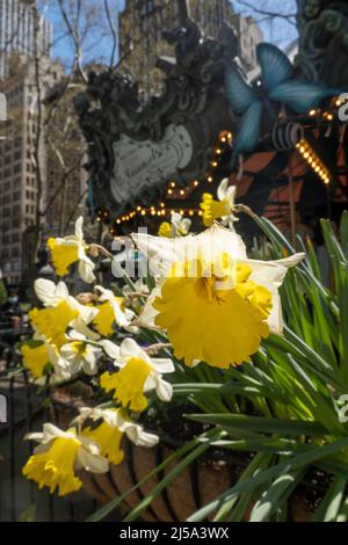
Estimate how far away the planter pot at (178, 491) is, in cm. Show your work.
Endpoints: (82, 480), (238, 471)
Physical size ~ 13.9 cm
Apparent size = sqrt((238 - 82)**2 + (480 - 471)**2) = 156 px
Focal length ~ 420 px
Depth = focal length * physical size / apparent size = 420 * 13.9 / 156 = 37.4 cm
